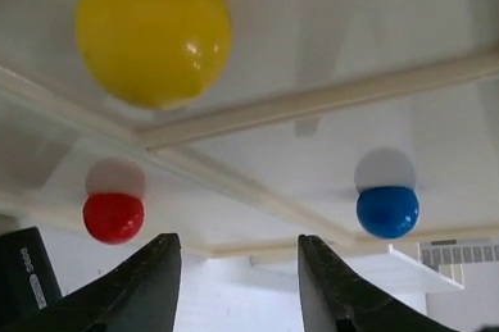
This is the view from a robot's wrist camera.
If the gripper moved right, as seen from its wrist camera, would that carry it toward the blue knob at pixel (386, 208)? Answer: yes
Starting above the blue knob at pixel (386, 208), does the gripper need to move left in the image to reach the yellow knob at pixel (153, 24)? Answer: yes
